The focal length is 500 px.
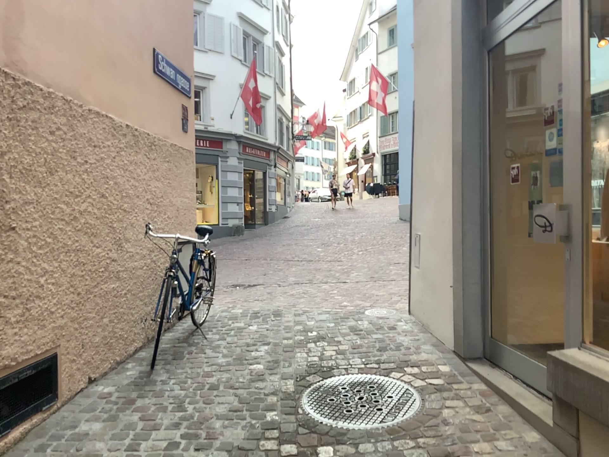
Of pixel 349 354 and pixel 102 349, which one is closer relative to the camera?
pixel 102 349

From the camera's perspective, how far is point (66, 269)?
3.02 metres

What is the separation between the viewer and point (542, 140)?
3559 mm

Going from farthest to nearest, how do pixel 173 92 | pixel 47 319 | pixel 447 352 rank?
1. pixel 173 92
2. pixel 447 352
3. pixel 47 319

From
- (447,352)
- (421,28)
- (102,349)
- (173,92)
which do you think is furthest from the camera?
(173,92)

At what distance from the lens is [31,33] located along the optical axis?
8.87ft

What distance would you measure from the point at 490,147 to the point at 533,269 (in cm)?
93

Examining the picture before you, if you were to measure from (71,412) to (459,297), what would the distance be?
2.57 meters

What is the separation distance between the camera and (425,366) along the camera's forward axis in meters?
3.44

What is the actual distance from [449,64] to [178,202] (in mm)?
2770

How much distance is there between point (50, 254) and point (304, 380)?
175cm

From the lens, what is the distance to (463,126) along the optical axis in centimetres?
343

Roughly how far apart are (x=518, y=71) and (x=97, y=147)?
2.98m

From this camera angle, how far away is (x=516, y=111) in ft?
11.8

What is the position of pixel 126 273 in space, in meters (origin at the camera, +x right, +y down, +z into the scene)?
(-1.30, 0.34, 3.79)

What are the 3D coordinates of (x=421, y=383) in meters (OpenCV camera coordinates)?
(0.77, 0.97, 3.18)

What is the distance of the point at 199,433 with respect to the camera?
2.63 meters

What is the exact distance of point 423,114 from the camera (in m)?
4.36

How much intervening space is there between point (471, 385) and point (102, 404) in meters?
2.21

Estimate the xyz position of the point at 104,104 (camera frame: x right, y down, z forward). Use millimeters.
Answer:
(-1349, -858, 3492)

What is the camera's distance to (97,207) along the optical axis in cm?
338

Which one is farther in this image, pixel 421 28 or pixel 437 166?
pixel 421 28

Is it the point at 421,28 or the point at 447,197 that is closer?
the point at 447,197
